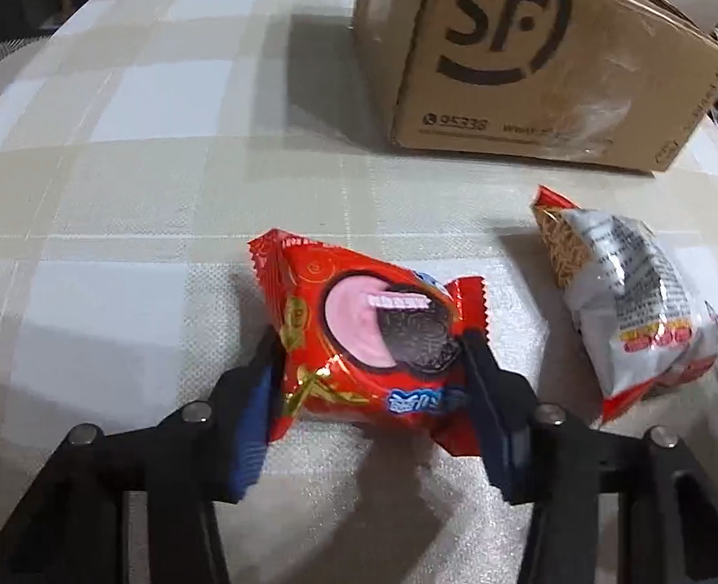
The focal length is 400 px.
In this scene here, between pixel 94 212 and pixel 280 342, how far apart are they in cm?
11.8

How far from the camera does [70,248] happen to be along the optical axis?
0.145 meters

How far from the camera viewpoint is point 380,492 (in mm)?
120

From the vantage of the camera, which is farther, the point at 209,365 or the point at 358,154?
the point at 358,154

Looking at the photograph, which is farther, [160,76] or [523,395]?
[160,76]

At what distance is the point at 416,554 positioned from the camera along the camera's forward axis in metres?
0.110

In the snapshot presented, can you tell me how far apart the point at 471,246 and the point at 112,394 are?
0.157 metres

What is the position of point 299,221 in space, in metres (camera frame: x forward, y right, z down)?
(0.167, -0.025, -0.029)

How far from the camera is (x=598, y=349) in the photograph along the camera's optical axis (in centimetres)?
13.4

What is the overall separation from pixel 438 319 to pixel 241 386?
0.192 ft

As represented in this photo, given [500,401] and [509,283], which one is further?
[509,283]

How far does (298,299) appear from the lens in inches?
4.34

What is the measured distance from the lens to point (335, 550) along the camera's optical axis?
4.27 inches

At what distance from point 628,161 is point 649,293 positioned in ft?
0.428

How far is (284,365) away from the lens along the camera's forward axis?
0.110 meters

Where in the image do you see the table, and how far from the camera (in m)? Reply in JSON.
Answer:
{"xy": [124, 188], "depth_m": 0.163}

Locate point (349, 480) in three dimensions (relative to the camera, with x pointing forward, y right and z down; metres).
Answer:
(0.120, -0.004, 0.061)

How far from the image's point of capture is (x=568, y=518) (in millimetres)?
53
